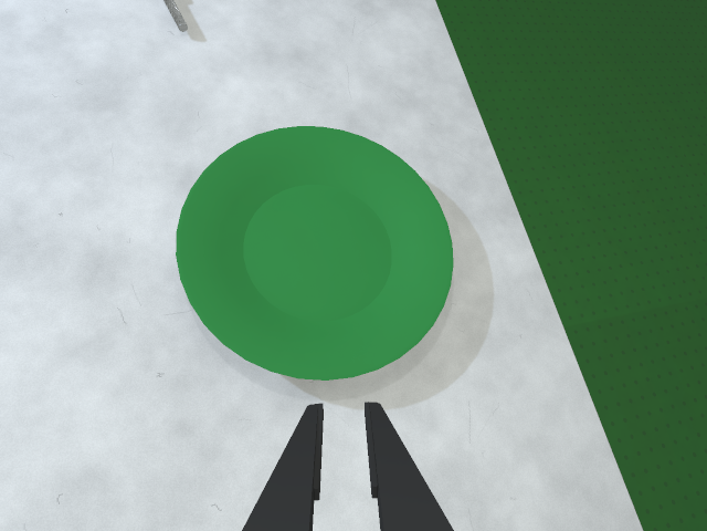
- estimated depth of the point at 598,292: 135 centimeters
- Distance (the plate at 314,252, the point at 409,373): 11 centimeters
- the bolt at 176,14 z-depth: 36 centimeters
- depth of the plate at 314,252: 31 centimeters
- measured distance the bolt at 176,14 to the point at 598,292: 140 centimeters
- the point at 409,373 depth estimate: 29 centimeters
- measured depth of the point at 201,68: 36 centimeters
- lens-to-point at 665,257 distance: 146 centimeters
